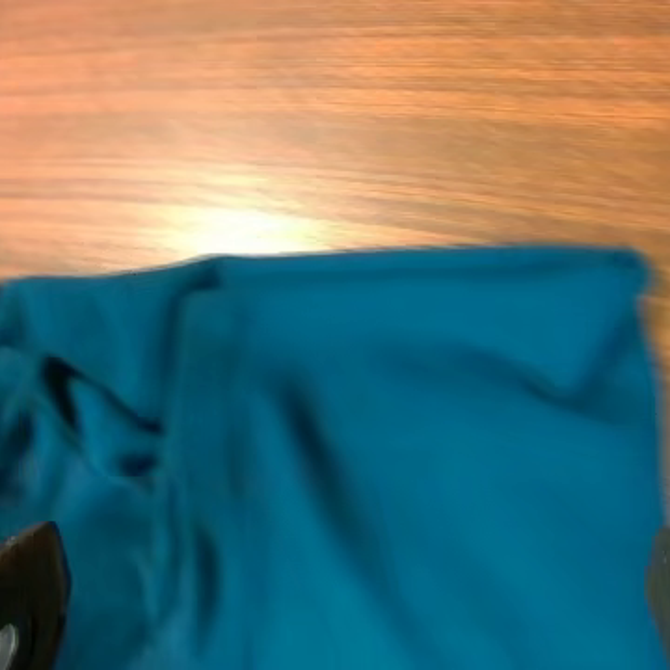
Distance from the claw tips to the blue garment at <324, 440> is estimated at 16cm.
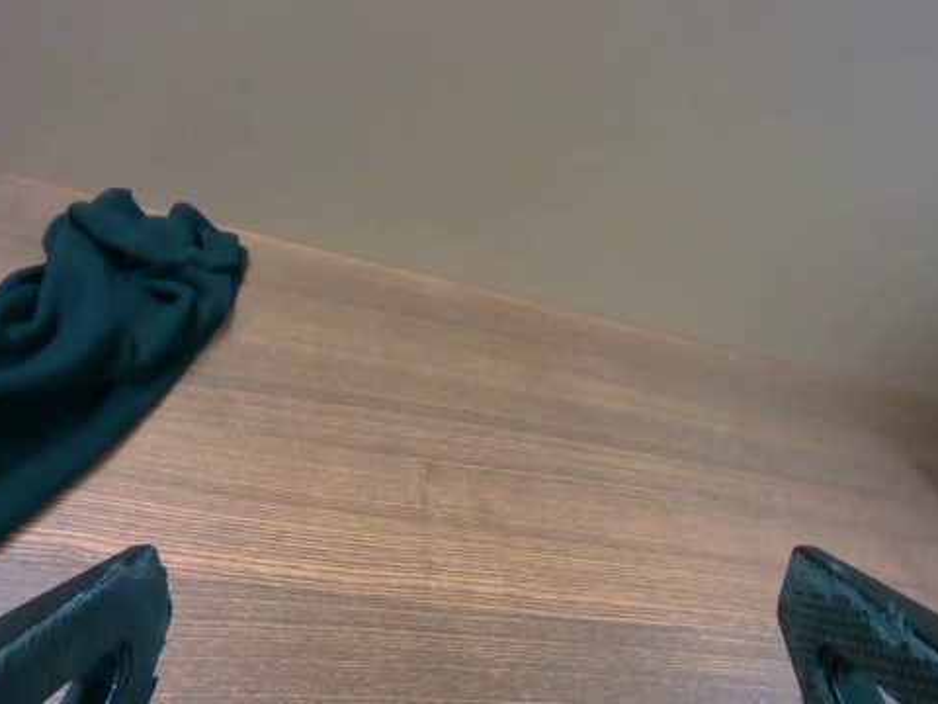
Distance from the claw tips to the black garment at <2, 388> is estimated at 28cm.
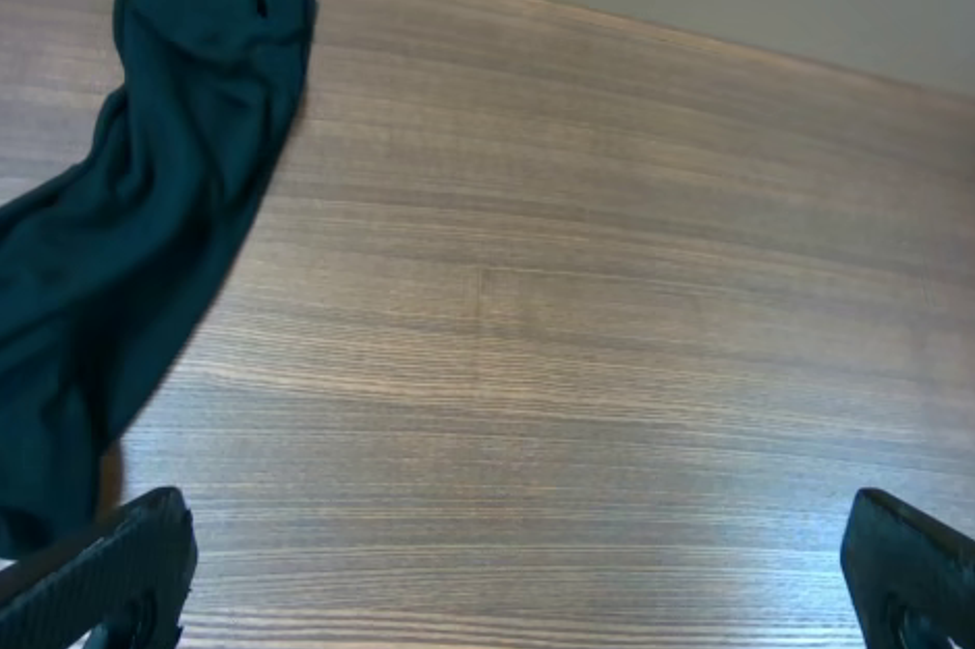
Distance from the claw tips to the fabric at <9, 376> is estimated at 35cm.
